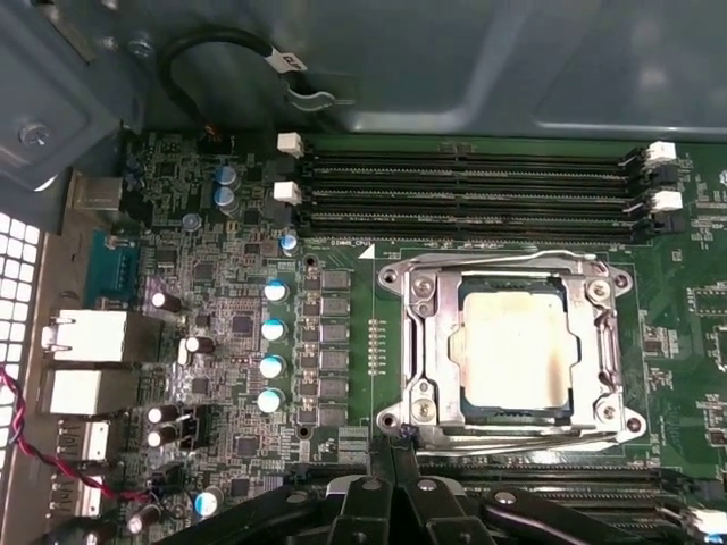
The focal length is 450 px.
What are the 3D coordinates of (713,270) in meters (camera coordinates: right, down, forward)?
(0.147, -0.003, 0.186)

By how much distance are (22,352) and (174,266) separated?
0.060 meters

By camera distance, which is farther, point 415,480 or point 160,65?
point 160,65

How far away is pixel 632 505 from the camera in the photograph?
16.4cm

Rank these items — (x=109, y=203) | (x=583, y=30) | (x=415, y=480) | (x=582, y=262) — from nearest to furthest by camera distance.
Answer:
(x=415, y=480)
(x=583, y=30)
(x=109, y=203)
(x=582, y=262)

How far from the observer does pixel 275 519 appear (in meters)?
0.096

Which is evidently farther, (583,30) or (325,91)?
(325,91)

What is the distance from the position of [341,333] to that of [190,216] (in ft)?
0.261

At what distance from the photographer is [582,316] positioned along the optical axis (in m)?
0.174

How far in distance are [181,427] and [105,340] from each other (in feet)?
0.134

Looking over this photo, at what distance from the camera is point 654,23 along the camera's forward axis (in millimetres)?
133

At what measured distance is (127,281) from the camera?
17.8 cm

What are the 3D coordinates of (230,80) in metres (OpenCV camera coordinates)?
(-0.048, -0.072, 0.163)

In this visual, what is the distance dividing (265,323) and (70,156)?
8.3cm

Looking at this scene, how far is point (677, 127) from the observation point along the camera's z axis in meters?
0.189

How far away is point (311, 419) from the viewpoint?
0.564 ft

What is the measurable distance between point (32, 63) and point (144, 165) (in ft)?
0.273

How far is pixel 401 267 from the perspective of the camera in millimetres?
182

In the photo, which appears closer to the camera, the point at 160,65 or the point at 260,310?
the point at 160,65

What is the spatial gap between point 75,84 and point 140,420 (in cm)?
11.9

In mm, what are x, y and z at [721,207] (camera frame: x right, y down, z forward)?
(154, -31, 191)

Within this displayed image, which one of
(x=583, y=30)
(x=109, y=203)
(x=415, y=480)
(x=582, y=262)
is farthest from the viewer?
(x=582, y=262)

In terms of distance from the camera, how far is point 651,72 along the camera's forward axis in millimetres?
155
